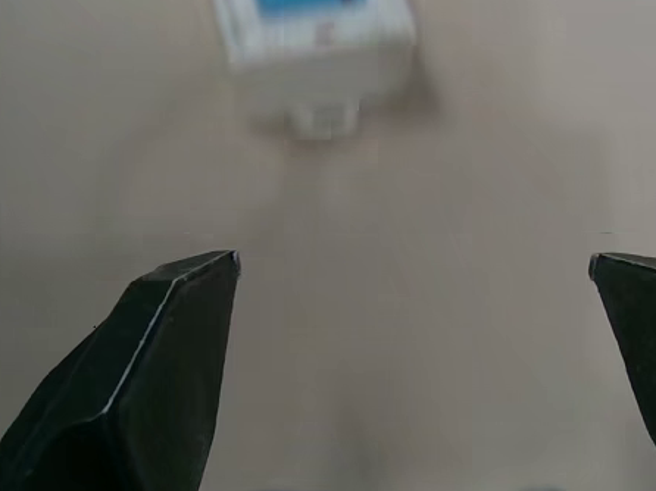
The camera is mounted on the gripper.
Operator: Estimate how far from the lens the spot at (x=212, y=297) is. I need it in m.
Robot: 0.091
Operator: Compute the norm of the vector from the spot at (x=328, y=21) to the spot at (x=324, y=138). I need it in m.
Robot: 0.036
Operator: Pick the nearer of the spot at (x=53, y=397) and the spot at (x=527, y=25).
Robot: spot at (x=53, y=397)
Operator: From this vantage point, how far off is the spot at (x=308, y=91), in m?
Robot: 0.178
Operator: Can you tell me which is farther away, the spot at (x=328, y=21) or the spot at (x=202, y=428)?
Robot: spot at (x=328, y=21)
Operator: What's the depth to the spot at (x=324, y=138), in m?
Robot: 0.185
Operator: Taking depth into account, what's the distance between the spot at (x=202, y=428) and the spot at (x=53, y=397), in m?
Robot: 0.025
Operator: The spot at (x=527, y=25) is how far from the spot at (x=212, y=297), in m?
Robot: 0.170
